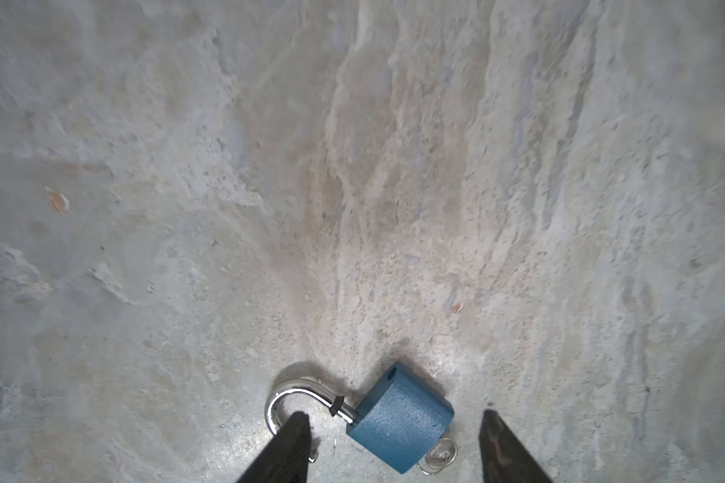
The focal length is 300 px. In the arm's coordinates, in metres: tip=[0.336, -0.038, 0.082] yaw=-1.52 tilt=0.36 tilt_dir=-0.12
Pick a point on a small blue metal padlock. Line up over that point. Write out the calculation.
Small blue metal padlock: at (400, 420)
Going straight down, the gripper lands at: (375, 339)
Error right in the image ≈ 0.012 m
Error up in the image ≈ -0.036 m
Image right, in the arm's axes = (cos(yaw), sin(yaw)) = (cos(-1.52), sin(-1.52)) = (0.051, -0.999)
Image up, in the arm's axes = (-sin(yaw), cos(yaw)) = (0.999, 0.051)
Move = error right × image right + error up × image up = 0.012 × (0.051, -0.999) + (-0.036) × (0.999, 0.051) = (-0.035, -0.014) m
New position = tip + move = (0.336, -0.038) + (-0.035, -0.014) = (0.301, -0.052) m
Length of the move = √((-0.035)² + (-0.014)²) = 0.038 m
Lined up to begin with (within 0.02 m)? 0.038 ≥ 0.02, so no
